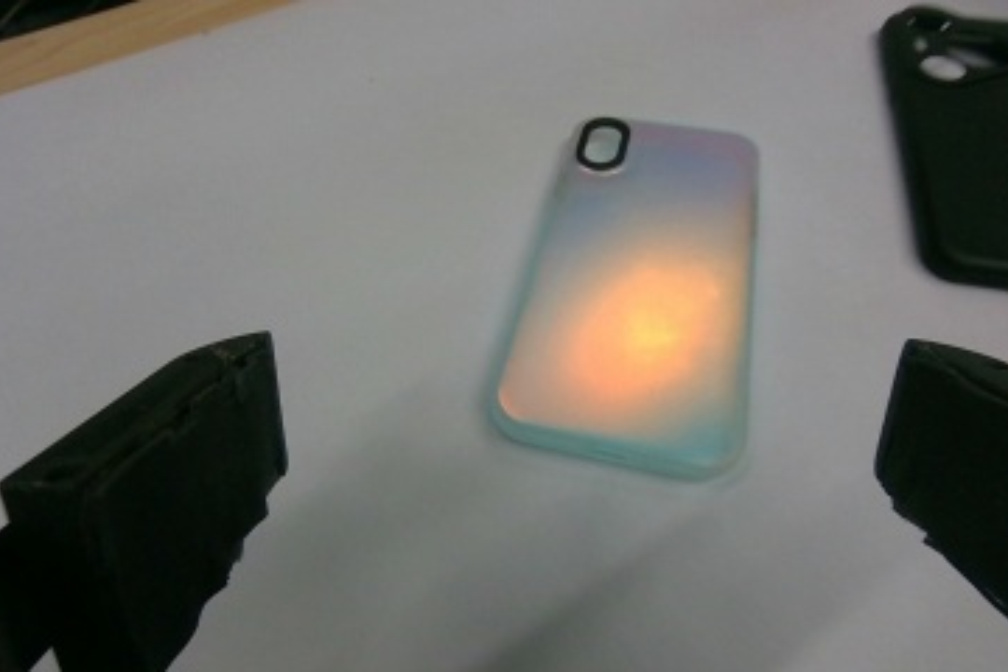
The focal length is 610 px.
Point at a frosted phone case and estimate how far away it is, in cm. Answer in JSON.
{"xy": [620, 390], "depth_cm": 18.9}
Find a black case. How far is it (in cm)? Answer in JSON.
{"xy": [1006, 155], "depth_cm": 23.3}
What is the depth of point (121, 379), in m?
0.195
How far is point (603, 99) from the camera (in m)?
0.271
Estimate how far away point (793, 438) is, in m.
0.181
